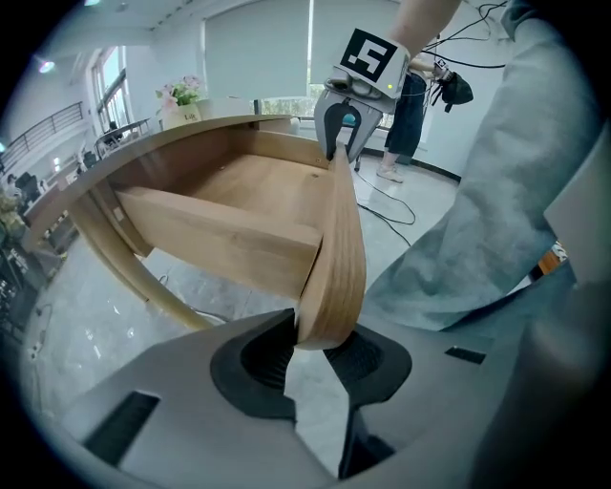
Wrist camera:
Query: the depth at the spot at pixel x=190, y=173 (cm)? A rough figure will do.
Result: The camera is 23 cm from the spot at pixel x=190, y=173.
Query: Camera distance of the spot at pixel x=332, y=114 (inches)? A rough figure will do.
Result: Its depth is about 7 in.
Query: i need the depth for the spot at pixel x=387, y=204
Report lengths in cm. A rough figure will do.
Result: Roughly 87 cm.
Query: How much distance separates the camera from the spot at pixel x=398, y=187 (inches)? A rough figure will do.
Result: Roughly 43 in.
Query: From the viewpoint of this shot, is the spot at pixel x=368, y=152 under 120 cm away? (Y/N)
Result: N
